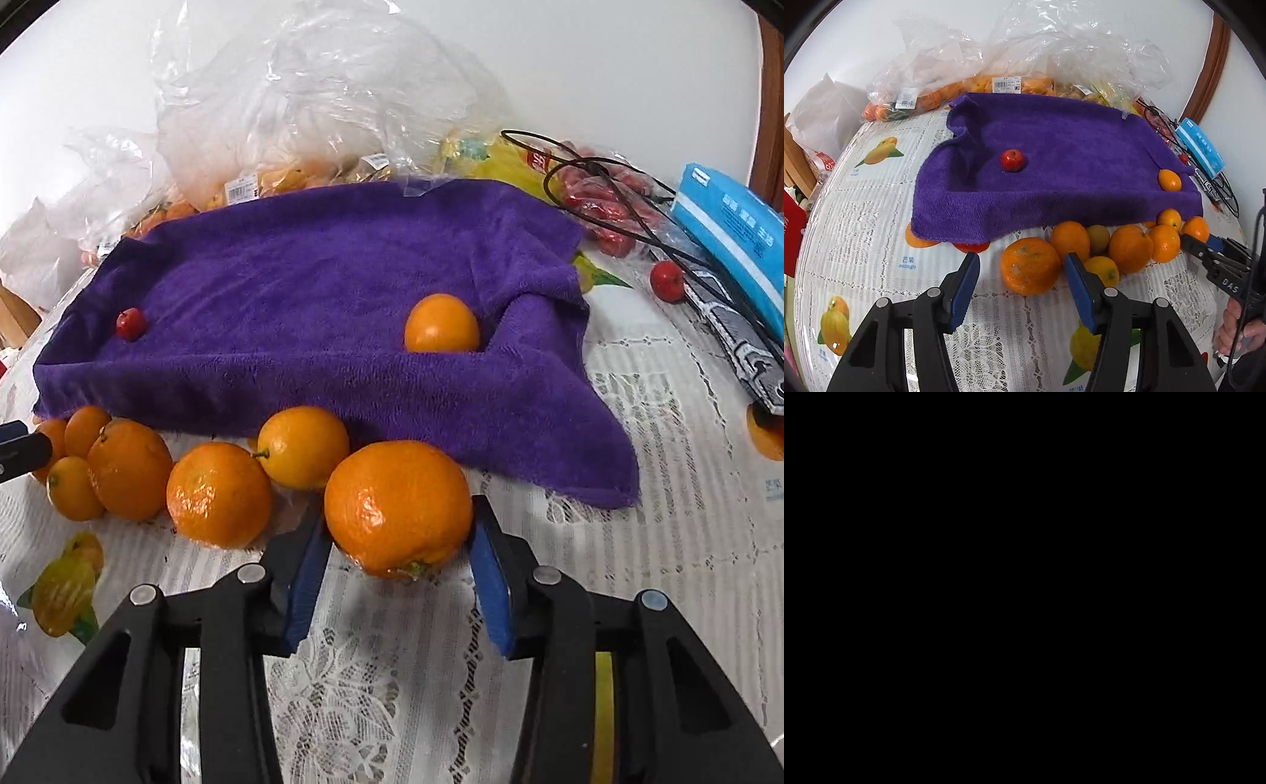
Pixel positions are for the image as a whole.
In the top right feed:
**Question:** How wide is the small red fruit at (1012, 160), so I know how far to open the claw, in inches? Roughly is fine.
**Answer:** It's about 1 in across.

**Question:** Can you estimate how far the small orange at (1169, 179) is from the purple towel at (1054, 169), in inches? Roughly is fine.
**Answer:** That's roughly 7 in.

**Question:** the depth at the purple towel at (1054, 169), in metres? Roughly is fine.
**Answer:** 0.20 m or so.

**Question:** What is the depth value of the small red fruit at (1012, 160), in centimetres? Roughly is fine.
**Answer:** I'd say 18 cm.

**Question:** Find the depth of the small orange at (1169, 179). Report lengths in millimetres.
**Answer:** Somewhere near 195 mm.

